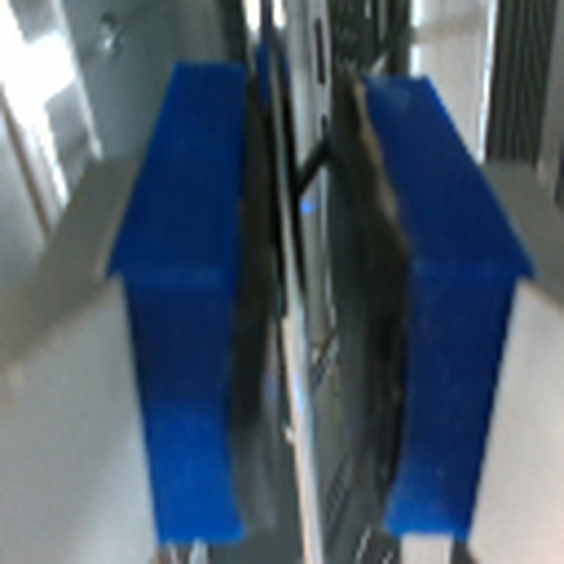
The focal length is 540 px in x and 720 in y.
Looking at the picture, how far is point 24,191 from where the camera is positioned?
11.9cm

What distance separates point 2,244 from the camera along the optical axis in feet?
0.383

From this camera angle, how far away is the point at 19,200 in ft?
0.389

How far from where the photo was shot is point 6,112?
0.119 m

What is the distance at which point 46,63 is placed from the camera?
0.122 metres

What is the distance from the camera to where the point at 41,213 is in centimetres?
12.1

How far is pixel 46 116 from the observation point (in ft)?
0.401
